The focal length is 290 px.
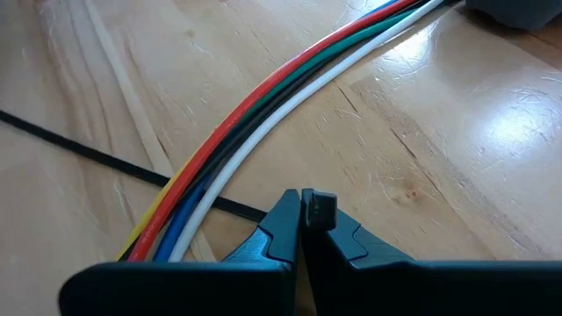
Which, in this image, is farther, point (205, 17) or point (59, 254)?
point (205, 17)

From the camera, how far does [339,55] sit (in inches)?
5.96

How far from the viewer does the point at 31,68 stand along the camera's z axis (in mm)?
154

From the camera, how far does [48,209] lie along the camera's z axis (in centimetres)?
11.2

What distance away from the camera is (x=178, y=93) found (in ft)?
0.473

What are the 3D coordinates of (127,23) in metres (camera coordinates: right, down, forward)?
(-0.095, -0.083, 0.175)

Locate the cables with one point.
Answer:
(264, 115)

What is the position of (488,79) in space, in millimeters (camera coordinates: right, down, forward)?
(103, -38, 139)

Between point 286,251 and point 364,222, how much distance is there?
0.054m

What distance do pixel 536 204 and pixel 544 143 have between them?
0.031 meters

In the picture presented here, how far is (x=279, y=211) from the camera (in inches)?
3.31

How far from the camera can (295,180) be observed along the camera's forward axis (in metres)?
0.116

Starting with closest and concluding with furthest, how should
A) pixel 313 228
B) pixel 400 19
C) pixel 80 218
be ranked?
pixel 313 228 < pixel 80 218 < pixel 400 19

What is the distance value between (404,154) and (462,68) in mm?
64

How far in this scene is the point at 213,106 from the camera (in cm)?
13.9

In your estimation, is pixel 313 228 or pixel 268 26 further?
pixel 268 26

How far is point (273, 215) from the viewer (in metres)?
0.081

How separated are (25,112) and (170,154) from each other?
8.1 cm
